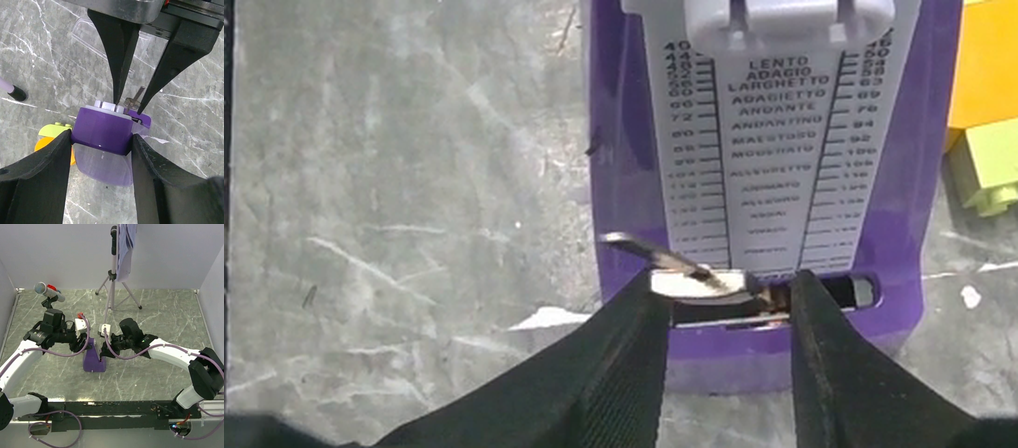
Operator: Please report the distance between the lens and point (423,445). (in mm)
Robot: Somewhere near 76mm.
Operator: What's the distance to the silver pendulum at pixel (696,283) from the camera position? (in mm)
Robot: Somewhere near 147mm.
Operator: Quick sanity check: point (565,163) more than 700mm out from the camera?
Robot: no
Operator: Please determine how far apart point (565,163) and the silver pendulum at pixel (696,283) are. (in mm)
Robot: Straight line: 149mm.
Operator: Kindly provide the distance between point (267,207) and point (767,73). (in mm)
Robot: Straight line: 261mm.
